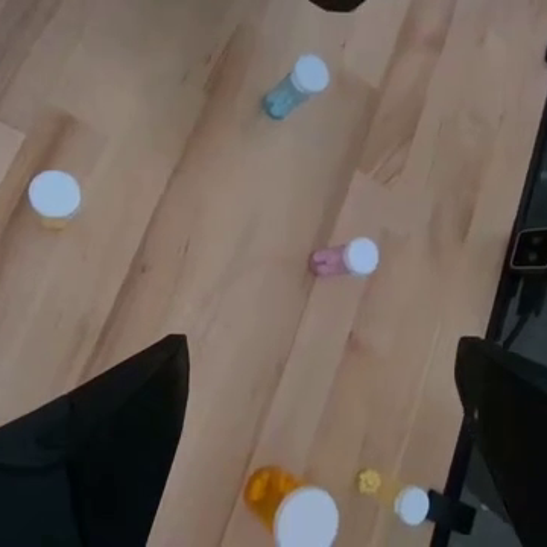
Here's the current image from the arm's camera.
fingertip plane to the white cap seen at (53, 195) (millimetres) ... 166
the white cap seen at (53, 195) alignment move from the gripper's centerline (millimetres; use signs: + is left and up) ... (136, 7)
